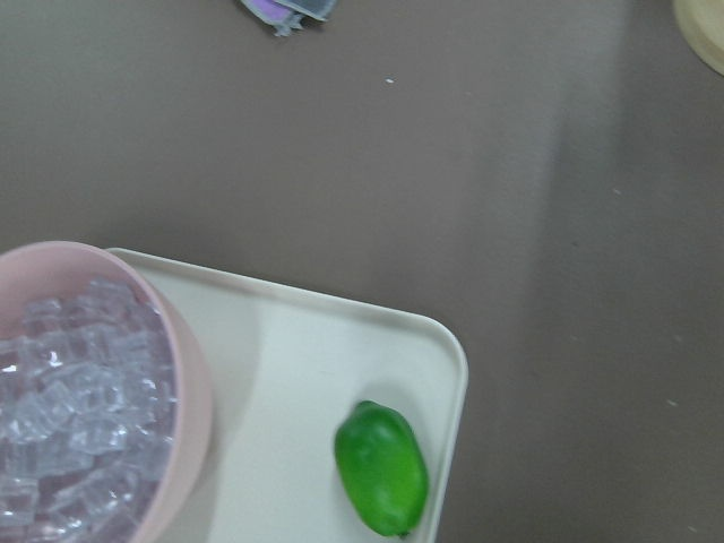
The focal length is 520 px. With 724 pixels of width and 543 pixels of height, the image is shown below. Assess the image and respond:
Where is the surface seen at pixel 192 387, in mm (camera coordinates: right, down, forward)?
(-92, 64, 283)

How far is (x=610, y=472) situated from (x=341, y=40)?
0.360 metres

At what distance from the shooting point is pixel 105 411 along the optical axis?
31.3cm

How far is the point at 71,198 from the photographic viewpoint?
44.5 cm

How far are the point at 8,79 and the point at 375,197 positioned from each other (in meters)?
0.404

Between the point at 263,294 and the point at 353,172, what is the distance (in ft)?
0.363

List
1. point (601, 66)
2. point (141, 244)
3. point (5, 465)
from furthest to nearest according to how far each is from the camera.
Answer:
point (141, 244)
point (601, 66)
point (5, 465)

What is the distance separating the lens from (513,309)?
0.328 m

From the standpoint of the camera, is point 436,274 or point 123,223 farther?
point 123,223

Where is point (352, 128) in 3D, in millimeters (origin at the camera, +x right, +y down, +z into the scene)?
(-8, -107, 395)

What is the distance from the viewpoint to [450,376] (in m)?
0.322

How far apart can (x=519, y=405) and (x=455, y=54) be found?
0.255m

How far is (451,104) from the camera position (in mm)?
379

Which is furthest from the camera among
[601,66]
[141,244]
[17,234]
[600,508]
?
[17,234]

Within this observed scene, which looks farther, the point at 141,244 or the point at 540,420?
the point at 141,244

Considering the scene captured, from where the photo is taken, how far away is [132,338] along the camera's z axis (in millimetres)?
321

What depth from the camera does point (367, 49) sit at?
41.2cm

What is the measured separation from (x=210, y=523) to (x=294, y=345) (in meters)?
0.124

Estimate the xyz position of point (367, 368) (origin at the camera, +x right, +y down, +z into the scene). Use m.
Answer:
(0.002, 0.064, 0.338)

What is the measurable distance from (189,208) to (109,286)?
0.104 metres

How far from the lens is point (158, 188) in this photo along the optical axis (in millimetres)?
425

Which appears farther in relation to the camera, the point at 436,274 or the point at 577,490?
the point at 436,274

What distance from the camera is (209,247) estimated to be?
39.7cm
